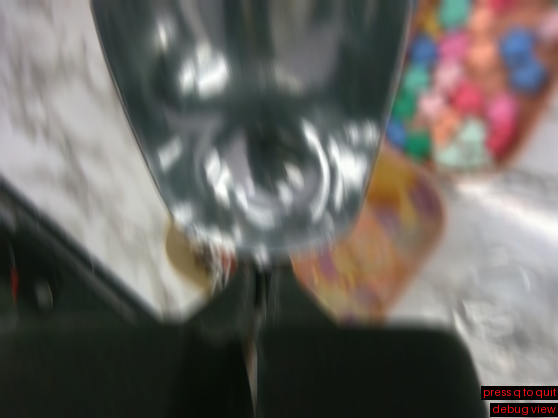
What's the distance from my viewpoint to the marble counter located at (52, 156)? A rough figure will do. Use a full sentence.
The marble counter located at (52, 156) sits 428 mm from the camera.
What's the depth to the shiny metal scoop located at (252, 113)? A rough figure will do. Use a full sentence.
Looking through the camera, the shiny metal scoop located at (252, 113) is about 97 mm away.
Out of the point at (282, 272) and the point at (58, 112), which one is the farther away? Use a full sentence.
Of the point at (282, 272) and the point at (58, 112), the one sitting further away is the point at (58, 112).
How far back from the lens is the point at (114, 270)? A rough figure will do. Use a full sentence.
The range from the camera to the point at (114, 270) is 405 mm.
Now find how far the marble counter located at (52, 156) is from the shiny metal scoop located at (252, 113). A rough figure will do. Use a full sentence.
distance from the shiny metal scoop located at (252, 113) to the marble counter located at (52, 156) is roughly 436 mm
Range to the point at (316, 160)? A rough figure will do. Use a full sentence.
The camera is separated from the point at (316, 160) by 102 mm.
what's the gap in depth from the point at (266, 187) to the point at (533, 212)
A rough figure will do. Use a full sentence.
The camera's distance to the point at (533, 212) is greater than its distance to the point at (266, 187) by 148 mm.
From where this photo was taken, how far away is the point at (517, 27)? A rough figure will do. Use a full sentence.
The z-distance from the camera to the point at (517, 27) is 235 mm.
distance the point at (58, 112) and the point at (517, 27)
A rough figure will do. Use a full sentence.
The direct distance between the point at (58, 112) and the point at (517, 27) works out to 476 mm.
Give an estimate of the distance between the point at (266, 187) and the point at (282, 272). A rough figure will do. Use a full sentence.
A string stretched from the point at (266, 187) to the point at (282, 272) would measure 29 mm.
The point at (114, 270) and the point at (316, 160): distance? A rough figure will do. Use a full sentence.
Measured point to point, the point at (114, 270) and the point at (316, 160) are 377 mm apart.
